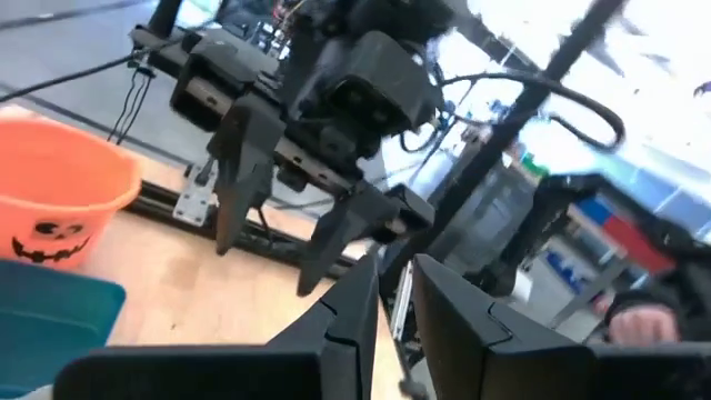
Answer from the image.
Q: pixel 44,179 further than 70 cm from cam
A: no
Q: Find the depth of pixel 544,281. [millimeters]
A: roughly 3720 mm
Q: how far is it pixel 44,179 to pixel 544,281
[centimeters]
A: roughly 411.6 cm
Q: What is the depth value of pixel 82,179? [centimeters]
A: roughly 44.6 cm
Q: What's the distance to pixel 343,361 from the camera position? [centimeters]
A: roughly 4.6 cm
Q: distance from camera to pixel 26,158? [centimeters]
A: roughly 40.0 cm
